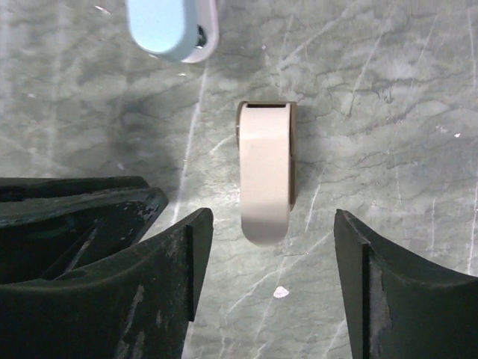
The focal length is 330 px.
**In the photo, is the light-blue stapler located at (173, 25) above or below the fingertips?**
Above

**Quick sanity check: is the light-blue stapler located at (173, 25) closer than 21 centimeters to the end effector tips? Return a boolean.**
True

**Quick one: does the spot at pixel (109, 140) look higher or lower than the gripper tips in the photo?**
Higher

